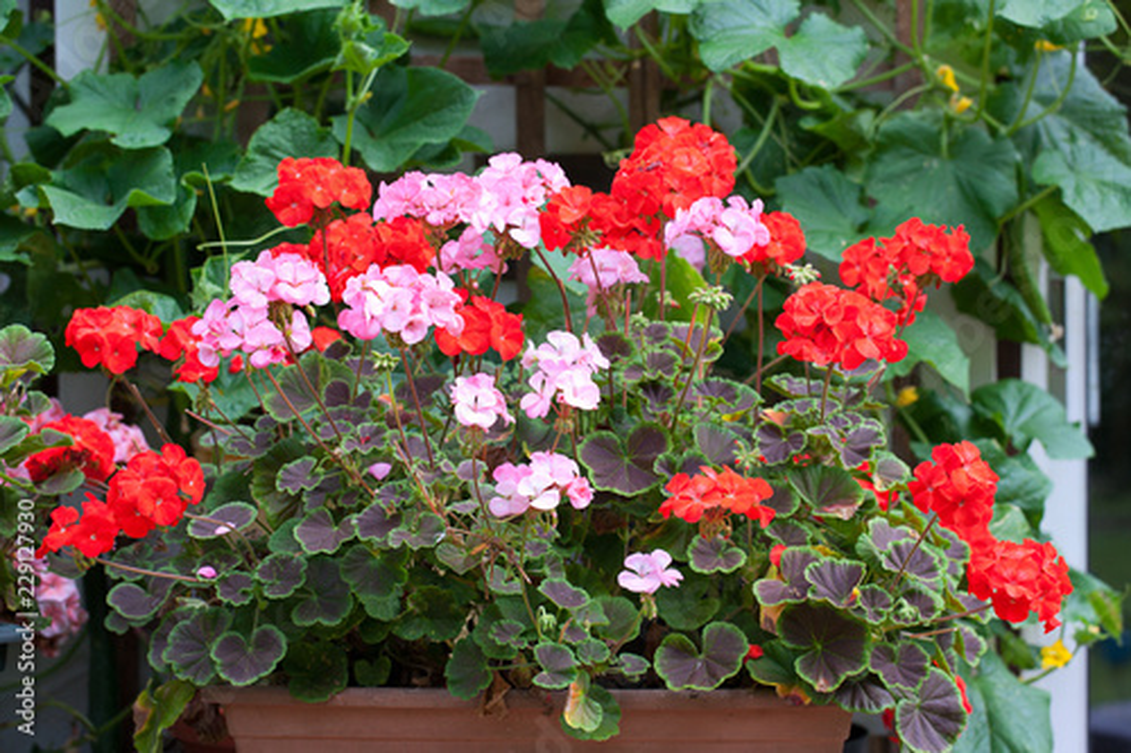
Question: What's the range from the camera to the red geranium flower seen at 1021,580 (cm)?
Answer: ~137.9 centimeters

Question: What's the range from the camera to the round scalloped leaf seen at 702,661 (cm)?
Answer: ~139.9 centimeters

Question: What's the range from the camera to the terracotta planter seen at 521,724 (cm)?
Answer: ~142.3 centimeters

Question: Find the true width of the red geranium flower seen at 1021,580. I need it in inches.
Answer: ~3.4 inches

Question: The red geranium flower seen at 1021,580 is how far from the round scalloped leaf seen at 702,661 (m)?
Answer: ~0.278 meters

